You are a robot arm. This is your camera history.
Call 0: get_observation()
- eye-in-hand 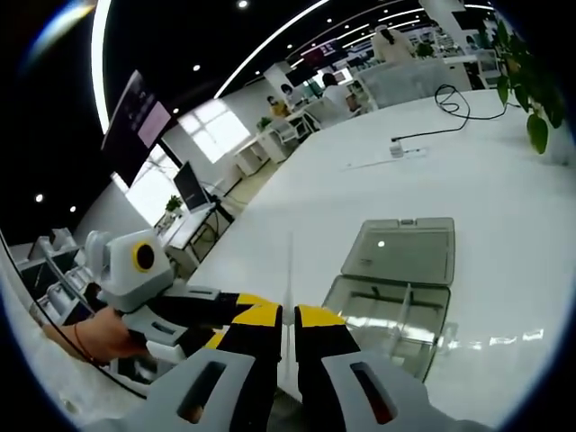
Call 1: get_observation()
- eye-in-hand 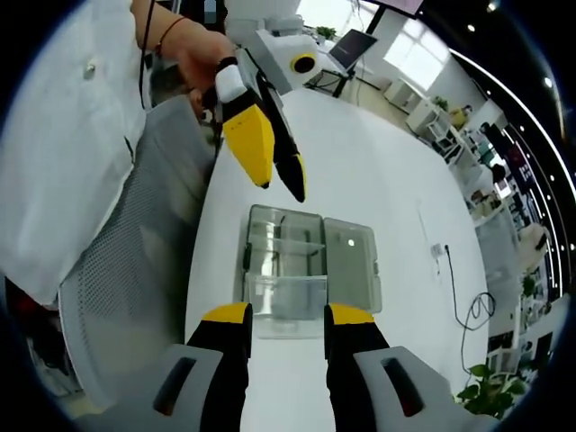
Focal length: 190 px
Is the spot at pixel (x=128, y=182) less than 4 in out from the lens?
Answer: No.
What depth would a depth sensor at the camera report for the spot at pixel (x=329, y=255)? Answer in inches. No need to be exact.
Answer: 12
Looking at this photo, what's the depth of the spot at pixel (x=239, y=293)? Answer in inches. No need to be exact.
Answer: 10
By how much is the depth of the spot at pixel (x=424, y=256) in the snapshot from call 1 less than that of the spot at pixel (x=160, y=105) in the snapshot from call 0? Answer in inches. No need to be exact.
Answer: 5
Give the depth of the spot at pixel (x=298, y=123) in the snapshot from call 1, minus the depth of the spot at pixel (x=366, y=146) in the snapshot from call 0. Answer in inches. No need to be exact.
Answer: -5
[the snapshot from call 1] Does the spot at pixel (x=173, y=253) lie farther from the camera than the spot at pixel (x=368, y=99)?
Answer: No.
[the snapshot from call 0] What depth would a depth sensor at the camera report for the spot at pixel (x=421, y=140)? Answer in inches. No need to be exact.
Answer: 17
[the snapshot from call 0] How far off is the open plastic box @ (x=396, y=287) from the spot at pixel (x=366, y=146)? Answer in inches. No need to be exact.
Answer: 22
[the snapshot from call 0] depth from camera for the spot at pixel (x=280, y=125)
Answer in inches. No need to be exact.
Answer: 136
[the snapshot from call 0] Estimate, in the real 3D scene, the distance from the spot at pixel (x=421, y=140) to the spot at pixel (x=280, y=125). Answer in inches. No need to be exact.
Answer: 137
